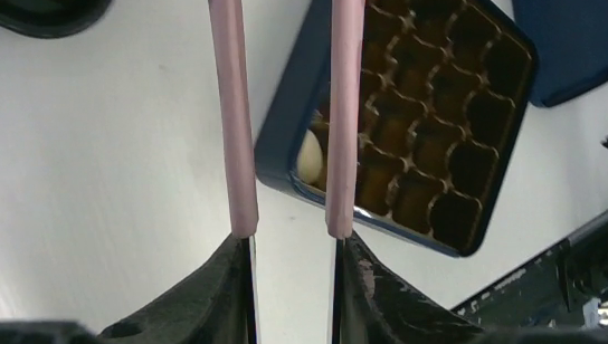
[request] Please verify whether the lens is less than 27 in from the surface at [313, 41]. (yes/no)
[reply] yes
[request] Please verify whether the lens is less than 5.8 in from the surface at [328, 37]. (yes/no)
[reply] no
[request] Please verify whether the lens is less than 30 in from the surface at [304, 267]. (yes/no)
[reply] yes
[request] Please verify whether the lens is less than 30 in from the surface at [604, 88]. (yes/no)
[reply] yes
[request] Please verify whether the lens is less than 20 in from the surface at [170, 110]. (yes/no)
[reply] yes
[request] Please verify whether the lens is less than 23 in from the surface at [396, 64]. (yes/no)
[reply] yes
